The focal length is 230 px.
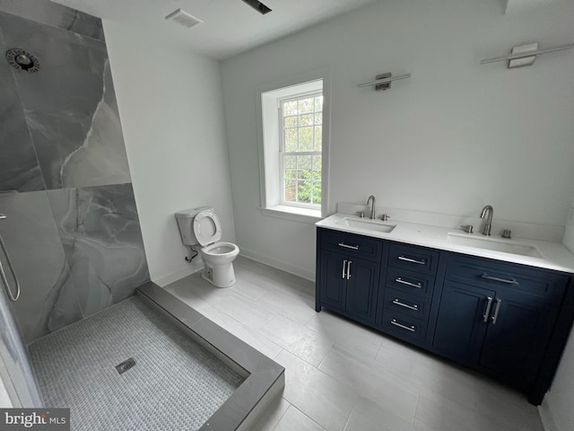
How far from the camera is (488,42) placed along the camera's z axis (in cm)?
153

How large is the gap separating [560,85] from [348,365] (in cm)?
224

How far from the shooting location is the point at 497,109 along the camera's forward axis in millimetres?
1573

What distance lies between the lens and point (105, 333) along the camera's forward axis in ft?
6.53

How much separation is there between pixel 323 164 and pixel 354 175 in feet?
1.12

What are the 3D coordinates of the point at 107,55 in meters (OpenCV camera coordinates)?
(-1.58, -1.41, 2.02)

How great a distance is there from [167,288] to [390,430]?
2.40 meters

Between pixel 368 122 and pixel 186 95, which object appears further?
pixel 186 95

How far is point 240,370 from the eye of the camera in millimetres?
1579

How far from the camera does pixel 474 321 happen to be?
1470mm

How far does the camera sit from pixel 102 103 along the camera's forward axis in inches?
80.2

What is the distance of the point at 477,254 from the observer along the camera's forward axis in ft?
4.53

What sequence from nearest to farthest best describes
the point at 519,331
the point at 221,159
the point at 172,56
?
the point at 519,331 < the point at 172,56 < the point at 221,159

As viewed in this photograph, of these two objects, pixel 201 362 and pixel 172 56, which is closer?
pixel 201 362

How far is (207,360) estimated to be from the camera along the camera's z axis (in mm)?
1739

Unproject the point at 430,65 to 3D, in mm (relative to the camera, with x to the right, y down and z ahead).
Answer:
(1077, -1131, 1731)

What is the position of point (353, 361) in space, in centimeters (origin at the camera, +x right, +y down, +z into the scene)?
(49, 107, 169)

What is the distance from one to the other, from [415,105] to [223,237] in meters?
2.72

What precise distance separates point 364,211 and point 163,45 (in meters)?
2.65

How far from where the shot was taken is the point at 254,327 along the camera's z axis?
79.9 inches

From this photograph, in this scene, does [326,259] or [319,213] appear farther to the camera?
[319,213]

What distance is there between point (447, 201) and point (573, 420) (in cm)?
132

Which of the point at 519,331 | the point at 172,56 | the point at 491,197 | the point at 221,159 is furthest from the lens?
the point at 221,159
